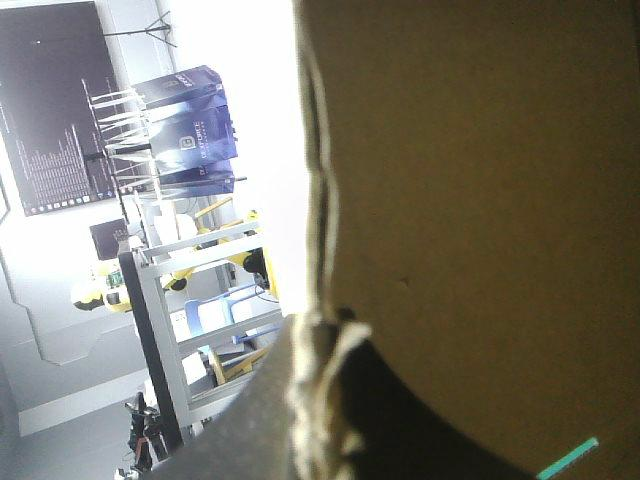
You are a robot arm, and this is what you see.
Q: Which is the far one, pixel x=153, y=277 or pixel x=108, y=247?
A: pixel x=108, y=247
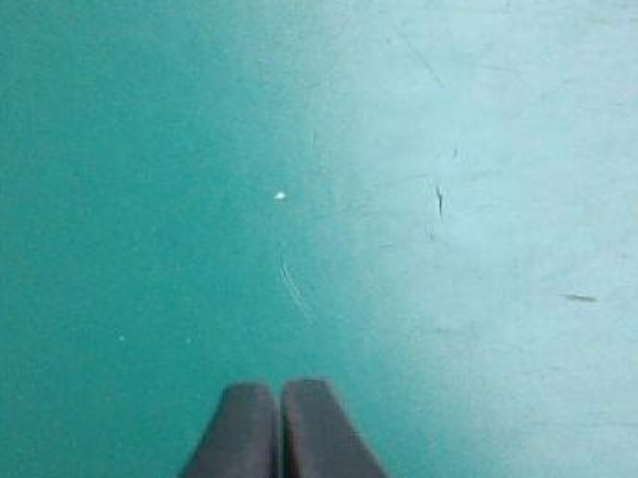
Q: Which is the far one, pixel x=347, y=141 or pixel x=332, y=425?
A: pixel x=347, y=141
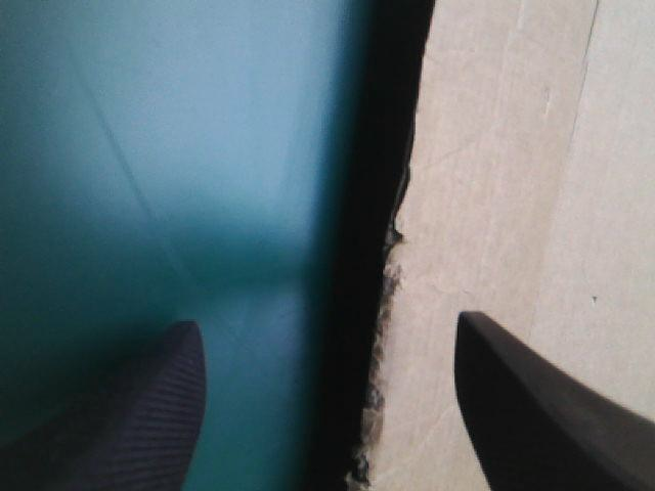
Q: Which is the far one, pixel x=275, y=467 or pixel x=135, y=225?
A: pixel x=275, y=467
